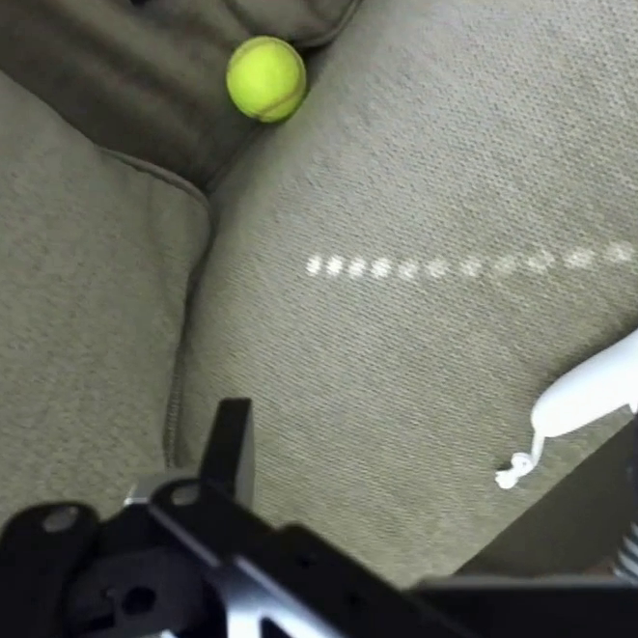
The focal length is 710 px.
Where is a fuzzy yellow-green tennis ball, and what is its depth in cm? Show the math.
Location: (267, 77)
Opposite edges: (251, 117), (281, 41)
Size in pixels = sqrt((281 - 251)**2 + (117 - 41)**2) = 82 px
Physical size ~ 6.1 cm
Distance from the camera = focal length * physical size / size in pixels = 710 * 6.1 / 82 = 52.8 cm
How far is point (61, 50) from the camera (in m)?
0.540
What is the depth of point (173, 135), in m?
0.583
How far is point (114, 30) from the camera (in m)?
0.543
